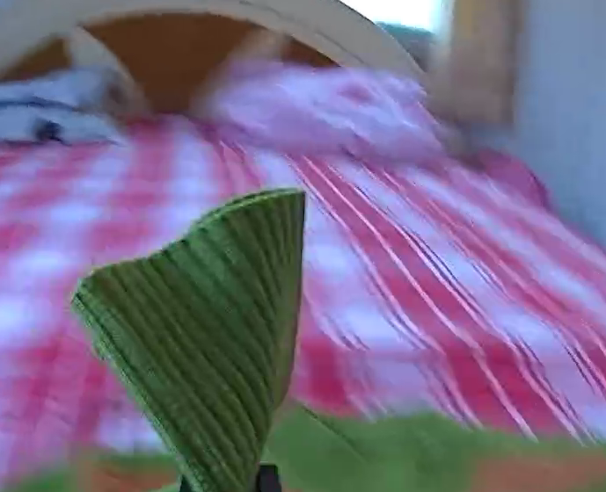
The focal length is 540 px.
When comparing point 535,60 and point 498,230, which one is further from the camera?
point 535,60

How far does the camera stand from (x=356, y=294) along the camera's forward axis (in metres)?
0.491

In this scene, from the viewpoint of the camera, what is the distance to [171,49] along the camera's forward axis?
140.4 cm

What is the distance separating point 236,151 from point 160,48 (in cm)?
52.2

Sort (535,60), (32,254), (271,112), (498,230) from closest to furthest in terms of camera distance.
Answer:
(32,254) → (498,230) → (271,112) → (535,60)

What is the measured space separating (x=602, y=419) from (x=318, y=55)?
133.2 cm

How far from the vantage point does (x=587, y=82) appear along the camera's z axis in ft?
5.689

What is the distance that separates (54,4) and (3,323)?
1.260 metres

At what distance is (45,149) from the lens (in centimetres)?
101.4

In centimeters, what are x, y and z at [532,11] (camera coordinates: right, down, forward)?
(78.5, -81.4, 159.5)

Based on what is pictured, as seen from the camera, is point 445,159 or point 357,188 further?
point 445,159

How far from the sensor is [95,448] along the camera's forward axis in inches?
10.08

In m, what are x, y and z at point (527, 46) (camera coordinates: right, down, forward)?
(0.762, -0.694, 1.631)

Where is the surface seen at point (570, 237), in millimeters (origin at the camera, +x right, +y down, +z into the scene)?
(464, -31, 858)

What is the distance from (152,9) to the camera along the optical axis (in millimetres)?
1355

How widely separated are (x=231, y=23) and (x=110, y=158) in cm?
66.5

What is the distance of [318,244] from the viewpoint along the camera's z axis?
60.6cm

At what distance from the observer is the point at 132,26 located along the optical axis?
1.360 metres

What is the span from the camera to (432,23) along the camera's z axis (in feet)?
5.245

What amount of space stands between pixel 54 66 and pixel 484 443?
145.0 cm

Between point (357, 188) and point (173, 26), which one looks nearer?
point (357, 188)

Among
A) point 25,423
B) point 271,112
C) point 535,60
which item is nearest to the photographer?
point 25,423

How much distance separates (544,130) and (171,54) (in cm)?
126.1
